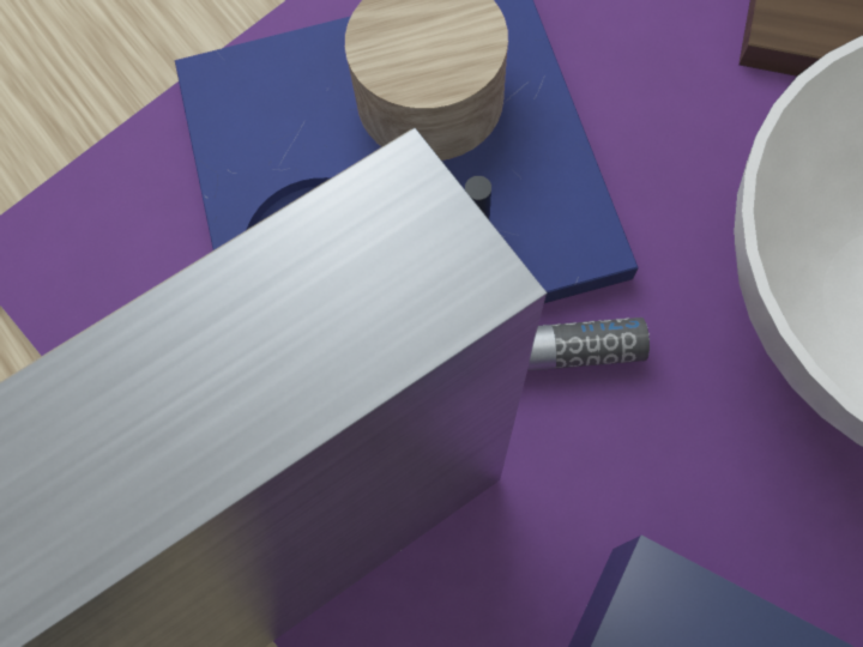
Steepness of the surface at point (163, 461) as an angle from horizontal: 0 degrees
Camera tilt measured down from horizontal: 70 degrees
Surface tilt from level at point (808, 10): 0 degrees
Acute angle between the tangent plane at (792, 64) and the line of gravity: 0 degrees
